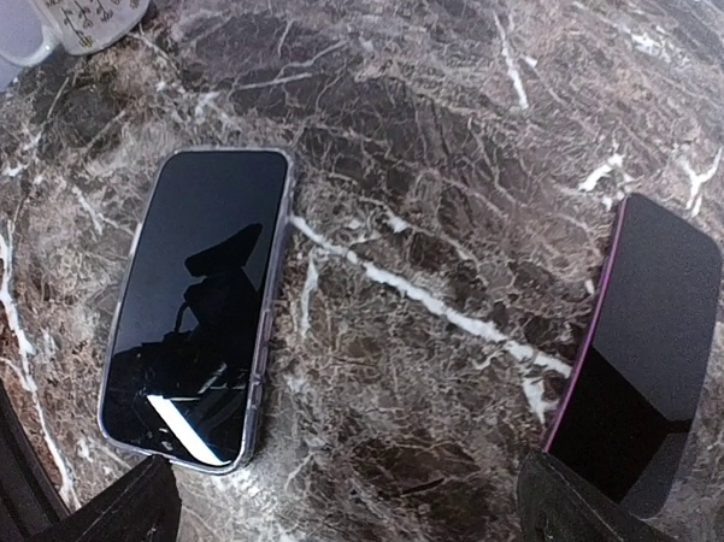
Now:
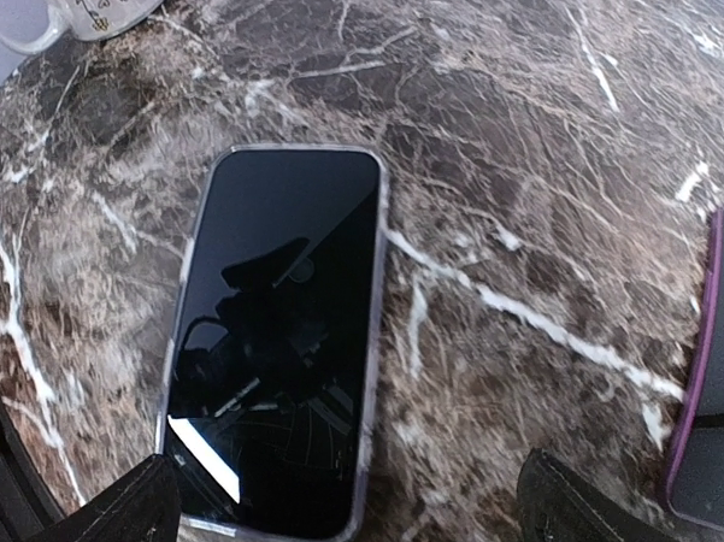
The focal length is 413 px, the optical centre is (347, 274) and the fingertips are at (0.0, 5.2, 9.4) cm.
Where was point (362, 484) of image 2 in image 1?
[251, 419]
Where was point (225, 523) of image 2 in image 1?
[146, 447]
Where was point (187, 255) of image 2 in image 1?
[136, 235]
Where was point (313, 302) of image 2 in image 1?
[224, 273]
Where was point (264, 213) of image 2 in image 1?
[195, 203]
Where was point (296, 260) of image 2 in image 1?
[218, 243]
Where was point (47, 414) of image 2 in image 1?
[26, 365]
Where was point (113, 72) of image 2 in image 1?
[95, 84]
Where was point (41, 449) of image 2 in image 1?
[19, 394]
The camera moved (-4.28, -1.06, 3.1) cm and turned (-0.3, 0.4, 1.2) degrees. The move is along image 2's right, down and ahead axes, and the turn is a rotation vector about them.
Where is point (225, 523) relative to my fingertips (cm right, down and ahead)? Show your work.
In image 1: (146, 447)
Lens distortion: too large to triangulate
Estimated depth ≈ 11.9 cm
Right of the camera ≈ -4.2 cm
Down from the camera ≈ 8.5 cm
Offset = (right, down, depth) − fingertips = (-4.2, 8.5, 11.9) − (0.0, 5.2, 9.4) = (-4.2, 3.3, 2.5) cm
Between the fingers? no
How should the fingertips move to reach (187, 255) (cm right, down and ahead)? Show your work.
In image 1: (136, 235)
Lens distortion: too large to triangulate
Estimated depth ≈ 15.1 cm
Right of the camera ≈ -6.2 cm
Down from the camera ≈ -0.7 cm
Offset = (right, down, depth) − fingertips = (-6.2, -0.7, 15.1) − (0.0, 5.2, 9.4) = (-6.2, -5.9, 5.7) cm
Between the fingers? no
